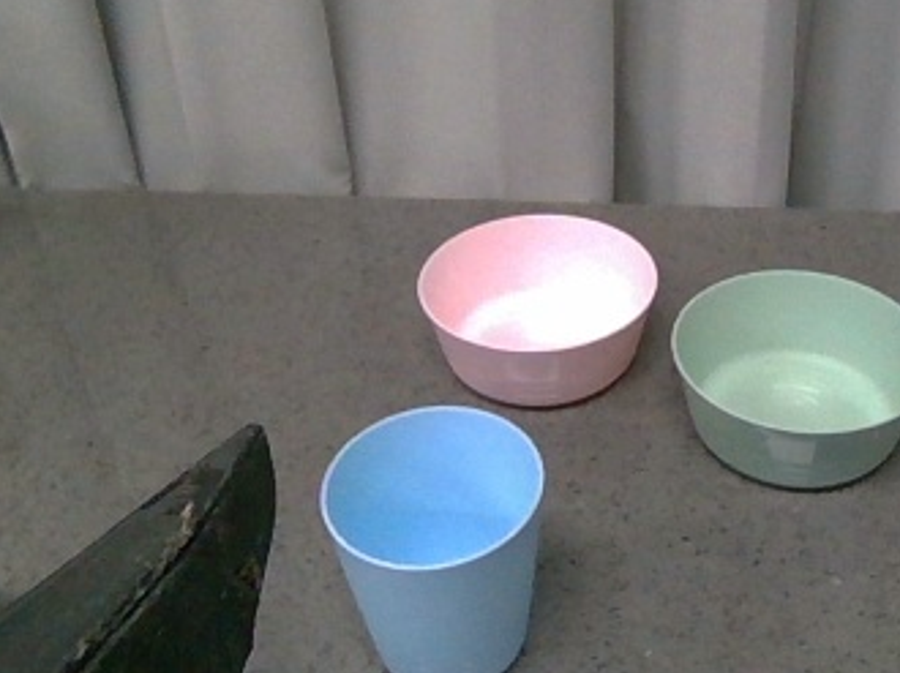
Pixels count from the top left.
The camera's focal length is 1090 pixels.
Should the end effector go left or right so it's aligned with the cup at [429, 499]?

left

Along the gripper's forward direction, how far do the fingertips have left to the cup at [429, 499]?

approx. 227 millimeters

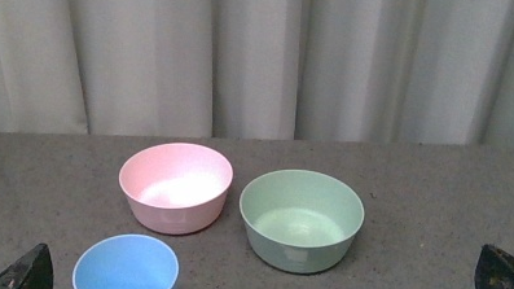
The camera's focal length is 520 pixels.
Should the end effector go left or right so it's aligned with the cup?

left

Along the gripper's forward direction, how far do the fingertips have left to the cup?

approx. 230 millimeters

